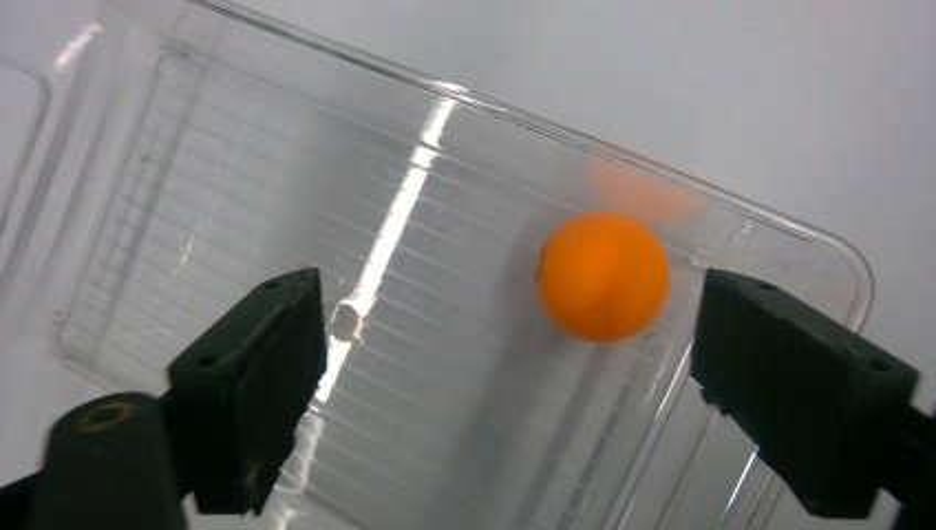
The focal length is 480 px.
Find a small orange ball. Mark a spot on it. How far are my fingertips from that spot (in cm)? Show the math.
Where the fingertips would meet: pixel (508, 297), depth ≈ 11.4 cm
Small orange ball: pixel (603, 281), depth ≈ 13.6 cm
Ahead = object depth − fingertip depth = 13.6 − 11.4 = 2.2 cm
Right of the fingertips ≈ 2.9 cm
Down from the fingertips ≈ -0.3 cm
Total distance = √(ahead² + right² + down²) = √(2.2² + 2.9² + (-0.3)²) = 3.7 cm
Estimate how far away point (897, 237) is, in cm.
15.9
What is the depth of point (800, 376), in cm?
7.0
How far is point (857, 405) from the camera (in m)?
0.061
